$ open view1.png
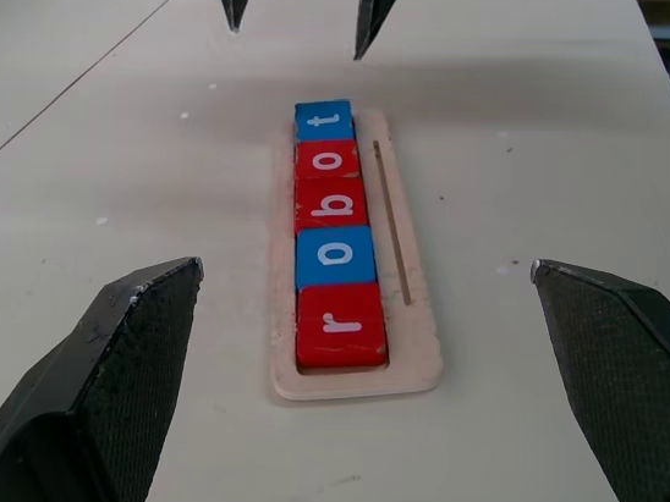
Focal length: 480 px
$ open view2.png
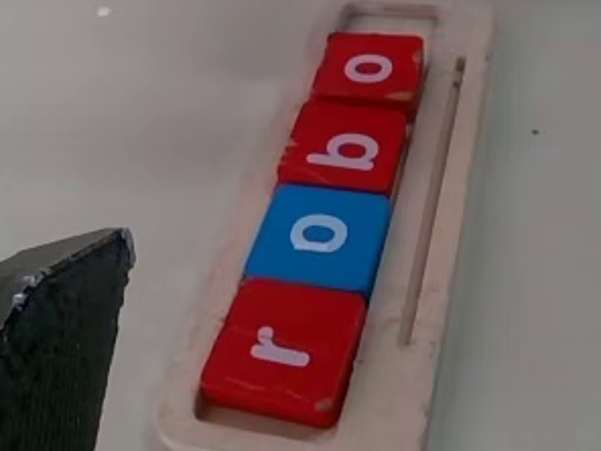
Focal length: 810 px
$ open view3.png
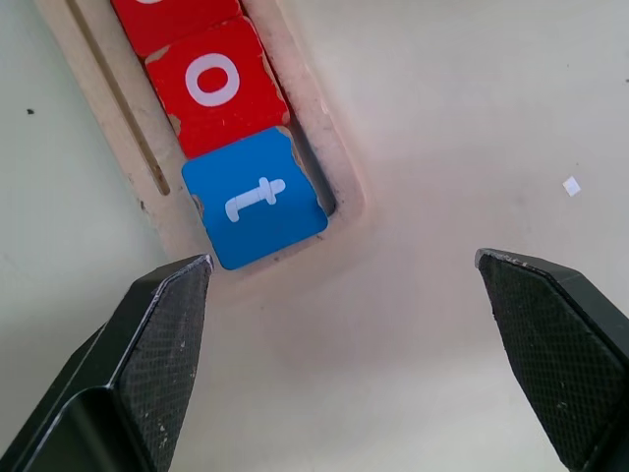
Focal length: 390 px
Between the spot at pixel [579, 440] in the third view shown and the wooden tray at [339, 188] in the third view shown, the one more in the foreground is the spot at pixel [579, 440] in the third view shown.
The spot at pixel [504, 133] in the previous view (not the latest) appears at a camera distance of 22.3 centimeters.
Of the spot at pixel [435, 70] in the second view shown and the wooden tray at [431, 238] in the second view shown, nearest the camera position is the wooden tray at [431, 238] in the second view shown.
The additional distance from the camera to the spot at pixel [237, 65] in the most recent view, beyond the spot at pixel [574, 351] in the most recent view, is 4.2 centimeters.
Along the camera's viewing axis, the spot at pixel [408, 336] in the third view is 11.8 centimeters out.
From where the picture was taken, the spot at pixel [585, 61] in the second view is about 23.8 centimeters away.
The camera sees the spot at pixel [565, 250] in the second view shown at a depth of 19.3 centimeters.
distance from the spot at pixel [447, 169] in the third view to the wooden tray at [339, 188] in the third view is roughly 3.4 centimeters
